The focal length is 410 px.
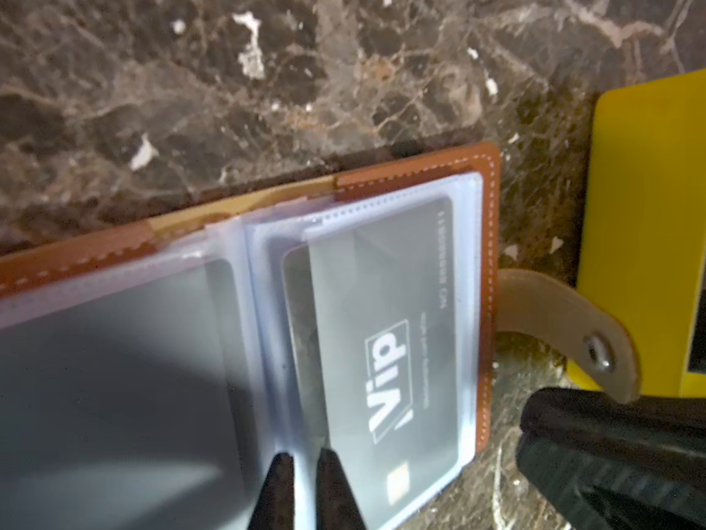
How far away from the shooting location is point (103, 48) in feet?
0.22

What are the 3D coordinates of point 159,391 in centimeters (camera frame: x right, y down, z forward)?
(-3.7, 2.2, 7.6)

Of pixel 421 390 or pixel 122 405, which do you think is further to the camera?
pixel 421 390

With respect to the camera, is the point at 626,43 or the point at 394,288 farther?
the point at 626,43

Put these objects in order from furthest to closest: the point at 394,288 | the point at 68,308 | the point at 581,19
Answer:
the point at 581,19 > the point at 394,288 > the point at 68,308

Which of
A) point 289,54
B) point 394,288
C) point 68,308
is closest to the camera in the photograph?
point 68,308

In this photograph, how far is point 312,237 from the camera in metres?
0.09

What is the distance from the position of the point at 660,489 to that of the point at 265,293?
0.10m

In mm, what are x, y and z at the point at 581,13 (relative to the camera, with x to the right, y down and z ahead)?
(79, -83, 151)

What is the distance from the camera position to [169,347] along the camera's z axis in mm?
76

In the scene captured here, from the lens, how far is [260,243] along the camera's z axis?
0.276ft

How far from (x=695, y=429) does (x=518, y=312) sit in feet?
0.16

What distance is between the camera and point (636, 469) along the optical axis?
109 millimetres

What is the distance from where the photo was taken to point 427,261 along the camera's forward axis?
116 mm

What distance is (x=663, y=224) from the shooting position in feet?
0.50

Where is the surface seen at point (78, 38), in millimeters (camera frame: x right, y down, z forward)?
(-48, -37, 64)

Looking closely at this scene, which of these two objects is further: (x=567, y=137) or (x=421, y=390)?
(x=567, y=137)

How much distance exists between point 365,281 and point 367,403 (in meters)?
0.03

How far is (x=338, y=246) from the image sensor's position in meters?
0.10

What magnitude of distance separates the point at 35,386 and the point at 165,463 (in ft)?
0.09

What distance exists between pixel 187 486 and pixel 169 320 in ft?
0.11

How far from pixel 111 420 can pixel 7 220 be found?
0.04 metres

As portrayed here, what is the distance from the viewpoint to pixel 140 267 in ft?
0.23
